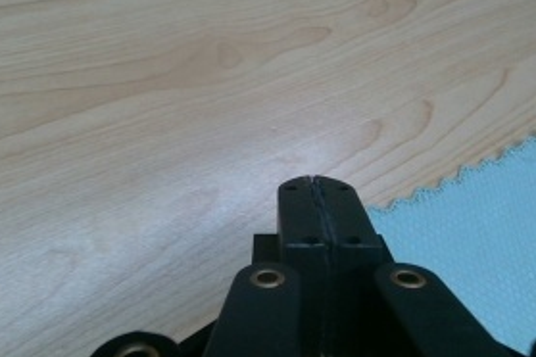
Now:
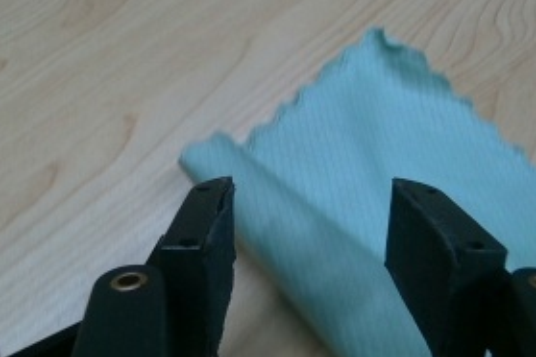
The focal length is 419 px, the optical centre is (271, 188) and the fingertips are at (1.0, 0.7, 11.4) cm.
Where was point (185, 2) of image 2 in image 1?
[456, 25]
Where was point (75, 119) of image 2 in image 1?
[388, 91]
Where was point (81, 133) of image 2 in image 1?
[394, 103]
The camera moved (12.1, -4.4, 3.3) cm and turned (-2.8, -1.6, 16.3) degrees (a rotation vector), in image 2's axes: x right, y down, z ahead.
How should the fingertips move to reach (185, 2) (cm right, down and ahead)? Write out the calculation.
In image 1: (456, 25)
Lens distortion: small
Corrected for the turn = (456, 25) rotated by (2.8, 1.6, -16.3) degrees = (416, -50)
Shift in x = 416 - 185 = 231 px
Pixels from centre = 416 - 271 = 145 px
Depth = (focal length * move right - pixels from centre * move ahead) / shift = (419 * 12.1 - 145 * 3.3) / 231 = (5069.9 - 478.5) / 231 = 4591.4 / 231 = 19.9 cm
Right of the camera = (x - centre x) * depth / focal length = (185 - 271) * 19.9 / 419 = -4.1 cm
Down from the camera = (y - centre y) * depth / focal length = (2 - 188) * 19.9 / 419 = -8.8 cm
From the fingertips = (right, down, depth) - fingertips = (-4.1, -8.8, 19.9) - (1.0, 0.7, 11.4) = (-5.1, -9.5, 8.5) cm
Between the fingers? no
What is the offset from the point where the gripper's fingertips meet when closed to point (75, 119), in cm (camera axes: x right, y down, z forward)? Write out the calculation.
In image 1: (388, 91)
Lens distortion: small
Corrected for the turn = (388, 91) rotated by (2.8, 1.6, -16.3) degrees = (367, 37)
Shift in x = 367 - 75 = 292 px
Pixels from centre = 367 - 271 = 96 px
Depth = (focal length * move right - pixels from centre * move ahead) / shift = (419 * 12.1 - 96 * 3.3) / 292 = (5069.9 - 316.8) / 292 = 4753.1 / 292 = 16.3 cm
Right of the camera = (x - centre x) * depth / focal length = (75 - 271) * 16.3 / 419 = -7.6 cm
Down from the camera = (y - centre y) * depth / focal length = (119 - 188) * 16.3 / 419 = -2.7 cm
From the fingertips = (right, down, depth) - fingertips = (-7.6, -2.7, 16.3) - (1.0, 0.7, 11.4) = (-8.6, -3.4, 4.9) cm
Between the fingers? no
